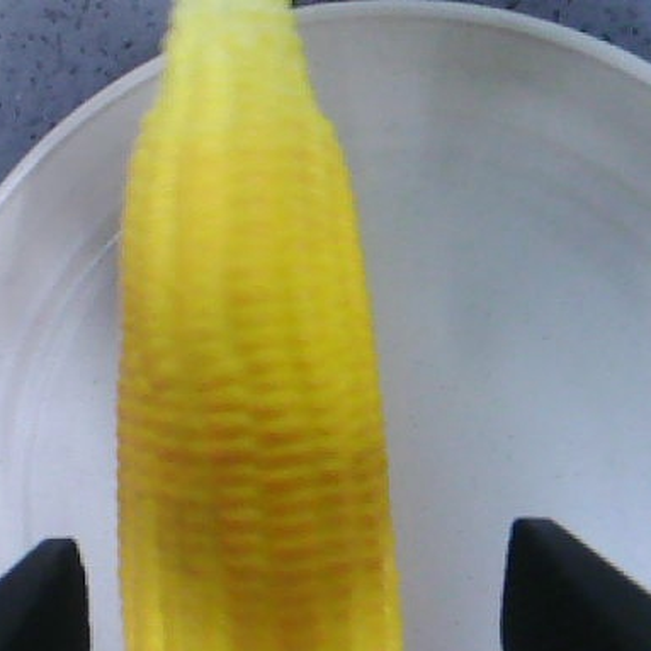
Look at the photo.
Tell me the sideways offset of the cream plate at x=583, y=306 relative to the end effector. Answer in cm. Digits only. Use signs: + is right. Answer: 6.0
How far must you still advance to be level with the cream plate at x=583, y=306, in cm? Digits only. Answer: 6.4
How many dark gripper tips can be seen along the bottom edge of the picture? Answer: There are two dark gripper tips at the bottom edge.
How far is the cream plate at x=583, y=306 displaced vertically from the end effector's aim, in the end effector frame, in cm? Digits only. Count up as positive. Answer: 2.2
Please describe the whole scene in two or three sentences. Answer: A yellow ear of corn, possibly a toy one, lies across a whitish round plate and runs out of view at the top and bottom. The plate rests on a dark grey speckled surface. Two dark gripper tips poke in at the lower left and lower right.
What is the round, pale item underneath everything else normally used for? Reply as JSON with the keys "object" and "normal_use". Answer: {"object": "plate", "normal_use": "holding or serving food"}
